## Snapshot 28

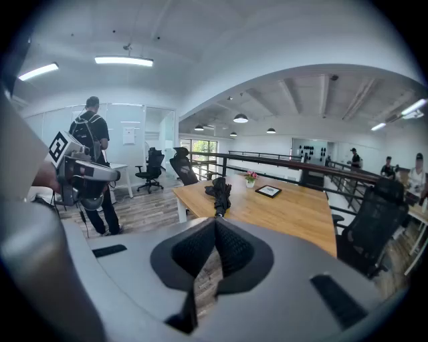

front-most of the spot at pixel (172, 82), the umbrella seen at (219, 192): The umbrella seen at (219, 192)
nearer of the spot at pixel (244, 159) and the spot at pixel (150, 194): The spot at pixel (244, 159)
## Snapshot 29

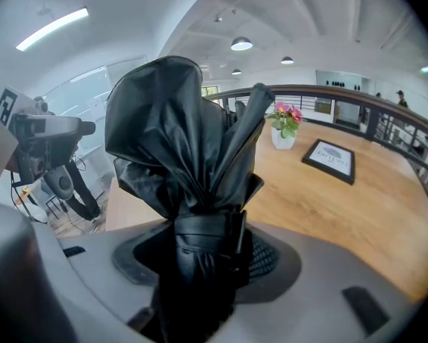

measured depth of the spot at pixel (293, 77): 11 feet
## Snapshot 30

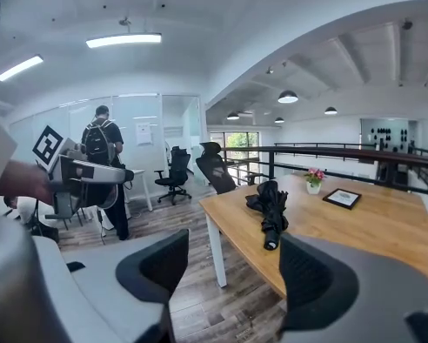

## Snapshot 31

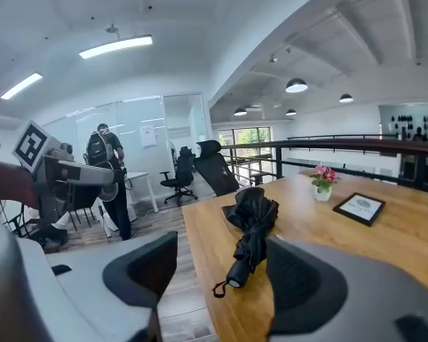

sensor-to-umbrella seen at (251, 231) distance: 1 foot
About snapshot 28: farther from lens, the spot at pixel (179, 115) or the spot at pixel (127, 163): The spot at pixel (179, 115)
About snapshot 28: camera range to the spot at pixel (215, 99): 6 feet
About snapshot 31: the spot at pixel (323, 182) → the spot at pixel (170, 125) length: 12 feet
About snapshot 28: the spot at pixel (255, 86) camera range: 4 feet
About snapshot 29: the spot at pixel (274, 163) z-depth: 1 foot
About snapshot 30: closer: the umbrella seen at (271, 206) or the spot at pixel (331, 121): The umbrella seen at (271, 206)
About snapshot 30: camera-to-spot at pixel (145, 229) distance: 6 feet
